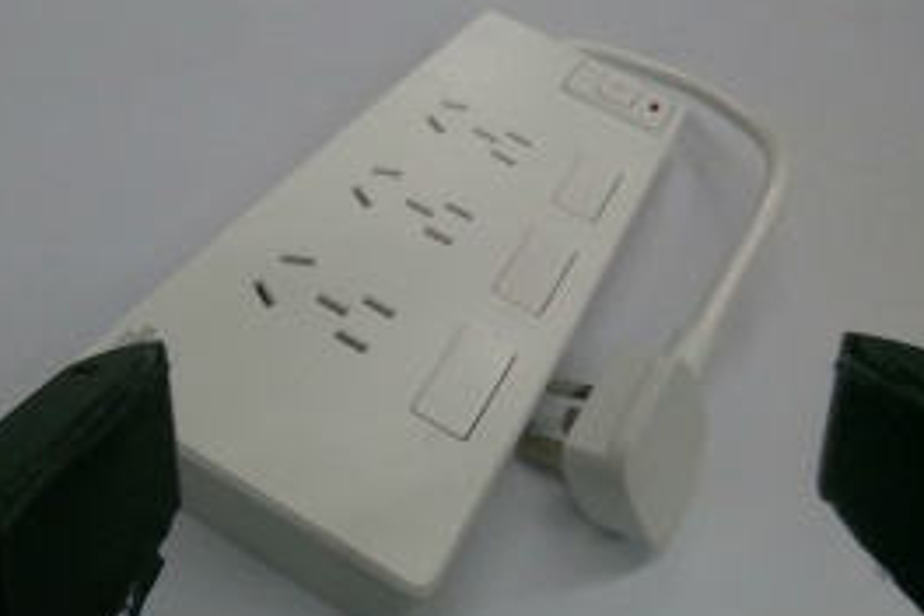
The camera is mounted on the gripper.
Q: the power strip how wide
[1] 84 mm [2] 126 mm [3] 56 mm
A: 1
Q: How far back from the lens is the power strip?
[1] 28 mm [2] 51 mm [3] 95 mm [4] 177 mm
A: 4
